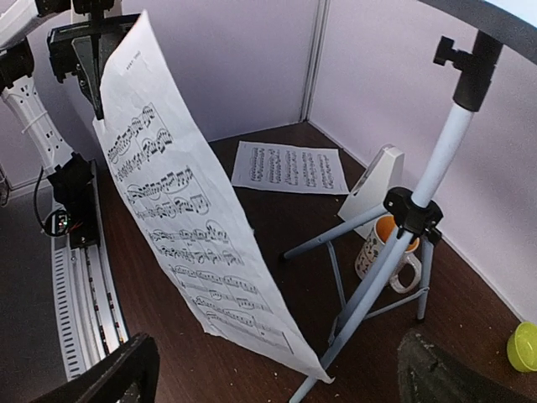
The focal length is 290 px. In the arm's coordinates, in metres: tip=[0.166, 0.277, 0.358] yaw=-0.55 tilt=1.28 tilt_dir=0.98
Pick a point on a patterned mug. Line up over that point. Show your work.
Patterned mug: pixel (383, 228)
Spot straight below the gripper: below the image
Gap right in the image ≈ 0.225 m
Gap up in the image ≈ 0.302 m
Image right, in the arm's axes = (cos(yaw), sin(yaw)) = (cos(-0.55), sin(-0.55)) = (0.853, -0.523)
Image up, in the arm's axes = (-sin(yaw), cos(yaw)) = (0.523, 0.853)
Move = gap right * image right + gap up * image up = 0.225 * (0.853, -0.523) + 0.302 * (0.523, 0.853) = (0.350, 0.140) m
Goal = tip + move = (0.166, 0.277) + (0.350, 0.140) = (0.516, 0.417) m
Distance to move = sqrt(0.350^2 + 0.140^2) = 0.377 m
Lined up before moving (within 0.02 m)? 0.377 >= 0.02, so no
